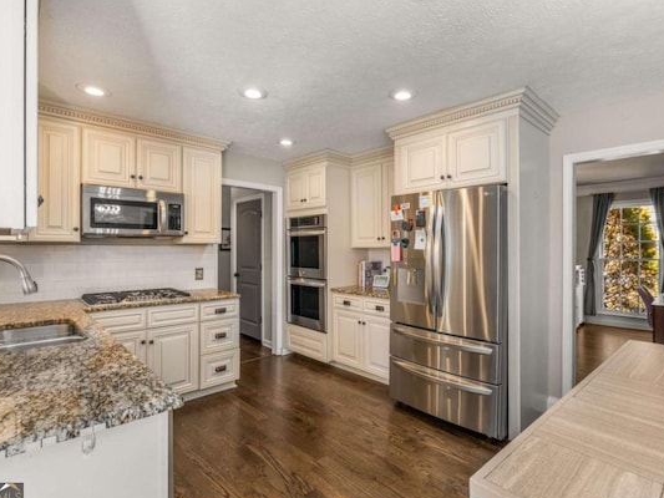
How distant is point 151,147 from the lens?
3141mm

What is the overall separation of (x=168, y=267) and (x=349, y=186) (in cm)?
207

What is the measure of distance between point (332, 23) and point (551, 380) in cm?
298

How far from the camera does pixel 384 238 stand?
378 cm

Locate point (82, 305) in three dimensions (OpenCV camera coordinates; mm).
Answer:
(-1781, 404, 2663)

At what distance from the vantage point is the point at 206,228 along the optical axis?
3454mm

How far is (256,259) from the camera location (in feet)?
16.2

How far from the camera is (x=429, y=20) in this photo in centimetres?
164

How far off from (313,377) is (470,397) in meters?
1.64

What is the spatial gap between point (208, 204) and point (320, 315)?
64.2 inches

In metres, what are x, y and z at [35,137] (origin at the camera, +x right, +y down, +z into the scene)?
(-0.68, -0.26, 0.86)

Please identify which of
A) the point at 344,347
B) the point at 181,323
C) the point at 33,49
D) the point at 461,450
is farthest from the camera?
the point at 344,347

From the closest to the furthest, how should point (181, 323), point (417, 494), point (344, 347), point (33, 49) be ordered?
1. point (33, 49)
2. point (417, 494)
3. point (181, 323)
4. point (344, 347)

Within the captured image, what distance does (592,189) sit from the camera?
597 cm

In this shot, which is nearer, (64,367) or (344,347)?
(64,367)

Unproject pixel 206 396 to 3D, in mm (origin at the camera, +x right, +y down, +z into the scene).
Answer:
(-1087, 1280, 3207)

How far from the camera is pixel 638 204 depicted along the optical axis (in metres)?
5.81

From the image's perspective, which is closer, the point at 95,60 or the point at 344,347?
the point at 95,60

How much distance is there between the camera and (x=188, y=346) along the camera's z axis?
306cm

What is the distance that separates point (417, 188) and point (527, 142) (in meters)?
0.83

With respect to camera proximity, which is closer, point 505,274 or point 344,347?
point 505,274

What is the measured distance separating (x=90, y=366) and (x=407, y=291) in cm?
214

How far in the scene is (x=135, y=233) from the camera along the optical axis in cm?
298
